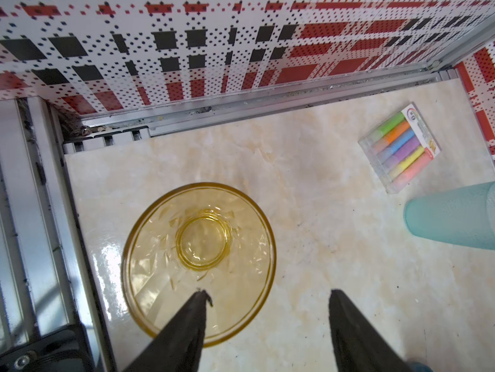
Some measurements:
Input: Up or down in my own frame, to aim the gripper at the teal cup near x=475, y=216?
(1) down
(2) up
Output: (1)
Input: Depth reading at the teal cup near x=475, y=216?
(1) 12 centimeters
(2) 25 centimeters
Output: (2)
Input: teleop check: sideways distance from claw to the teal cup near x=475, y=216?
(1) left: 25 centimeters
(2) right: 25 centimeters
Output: (2)
